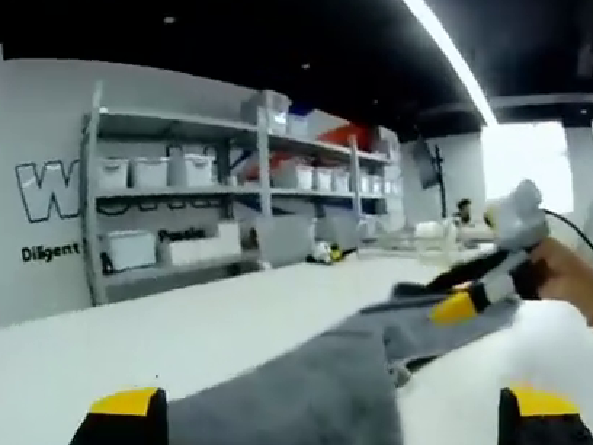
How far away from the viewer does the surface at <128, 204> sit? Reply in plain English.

The surface at <128, 204> lies at roughly 2395 millimetres from the camera.

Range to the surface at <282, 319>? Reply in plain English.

The camera's distance to the surface at <282, 319> comes out to 612 millimetres.

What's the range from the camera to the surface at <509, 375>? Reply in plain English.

The camera's distance to the surface at <509, 375> comes out to 267 millimetres.

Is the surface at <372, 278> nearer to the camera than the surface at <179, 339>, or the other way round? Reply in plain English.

Comparing the surface at <179, 339> and the surface at <372, 278>, the smaller distance from the camera belongs to the surface at <179, 339>.

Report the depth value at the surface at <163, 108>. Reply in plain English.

The surface at <163, 108> sits 2691 millimetres from the camera.

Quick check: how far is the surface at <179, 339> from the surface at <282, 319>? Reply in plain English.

The surface at <179, 339> and the surface at <282, 319> sit about 215 millimetres from each other.

